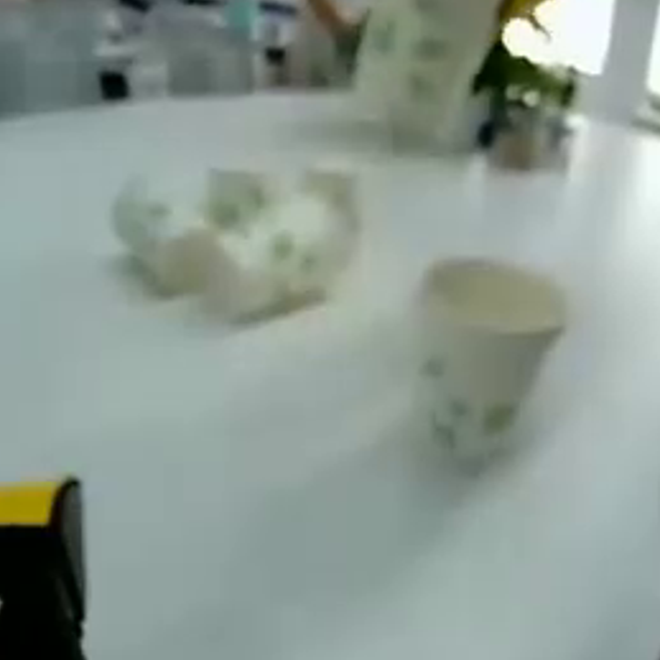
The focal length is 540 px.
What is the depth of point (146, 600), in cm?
16.4
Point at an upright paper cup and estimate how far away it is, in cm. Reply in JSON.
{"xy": [487, 360], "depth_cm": 22.5}
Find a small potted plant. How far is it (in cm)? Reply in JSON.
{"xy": [523, 110], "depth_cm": 86.6}
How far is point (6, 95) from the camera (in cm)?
90.6
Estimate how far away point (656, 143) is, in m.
1.553
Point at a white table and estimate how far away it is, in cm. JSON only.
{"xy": [1, 363], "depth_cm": 27.6}
